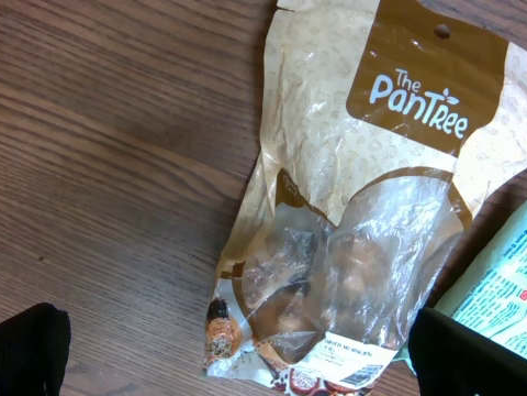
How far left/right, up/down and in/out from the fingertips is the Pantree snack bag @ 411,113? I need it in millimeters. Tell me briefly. 80 mm right, 37 mm up and 88 mm forward, gripper frame.
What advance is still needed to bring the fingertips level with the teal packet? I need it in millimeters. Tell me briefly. Something like 74 mm.
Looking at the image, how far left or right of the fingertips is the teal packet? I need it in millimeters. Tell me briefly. Something like 149 mm right.
